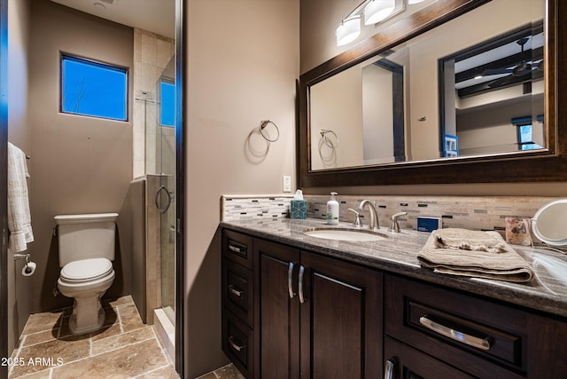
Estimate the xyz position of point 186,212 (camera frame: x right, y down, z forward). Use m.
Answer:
(-0.56, 0.13, 1.44)

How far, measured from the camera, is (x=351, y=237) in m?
1.35

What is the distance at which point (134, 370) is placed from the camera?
1538mm

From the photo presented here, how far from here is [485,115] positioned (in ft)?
3.38

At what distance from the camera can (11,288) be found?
1.65m

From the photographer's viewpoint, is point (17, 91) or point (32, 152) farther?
point (32, 152)

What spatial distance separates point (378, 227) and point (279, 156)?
86 cm

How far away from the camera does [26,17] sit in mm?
2115

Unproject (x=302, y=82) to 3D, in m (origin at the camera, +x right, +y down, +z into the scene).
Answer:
(0.15, -0.82, 1.89)

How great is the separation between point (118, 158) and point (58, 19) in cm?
140

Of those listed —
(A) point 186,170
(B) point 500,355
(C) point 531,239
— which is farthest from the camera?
(A) point 186,170

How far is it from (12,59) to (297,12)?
2050mm

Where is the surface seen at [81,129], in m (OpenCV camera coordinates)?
(-2.02, -0.60, 2.48)

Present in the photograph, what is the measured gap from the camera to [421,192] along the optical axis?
4.00ft

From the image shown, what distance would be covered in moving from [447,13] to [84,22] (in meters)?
3.24

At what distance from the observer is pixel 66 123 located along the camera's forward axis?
240cm

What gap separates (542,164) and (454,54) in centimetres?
58

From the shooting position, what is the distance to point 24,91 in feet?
6.71

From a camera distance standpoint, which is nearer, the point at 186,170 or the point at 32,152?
the point at 186,170

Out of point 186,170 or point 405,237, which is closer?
point 405,237

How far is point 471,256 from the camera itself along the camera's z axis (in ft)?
1.92

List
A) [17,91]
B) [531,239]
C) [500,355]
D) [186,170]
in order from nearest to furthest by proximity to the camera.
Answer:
[500,355], [531,239], [186,170], [17,91]

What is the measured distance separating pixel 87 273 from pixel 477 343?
8.09ft
